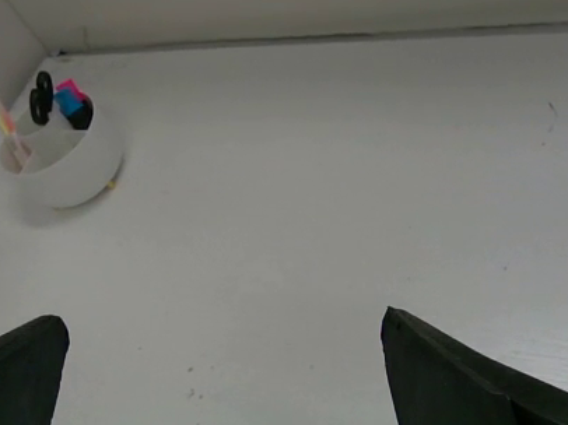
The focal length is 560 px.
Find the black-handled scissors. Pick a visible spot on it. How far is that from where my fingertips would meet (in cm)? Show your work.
Where the fingertips would meet: pixel (222, 324), depth ≈ 14.9 cm
Black-handled scissors: pixel (41, 94), depth ≈ 68.5 cm
Ahead = object depth - fingertip depth = 68.5 - 14.9 = 53.6 cm
Right of the fingertips ≈ -24.5 cm
Down from the fingertips ≈ -21.7 cm
Straight-line distance = sqrt(ahead^2 + right^2 + down^2) = sqrt(53.6^2 + (-24.5)^2 + (-21.7)^2) = 62.8 cm
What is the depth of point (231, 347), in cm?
57.2
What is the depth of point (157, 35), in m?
0.922
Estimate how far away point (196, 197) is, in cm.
69.8
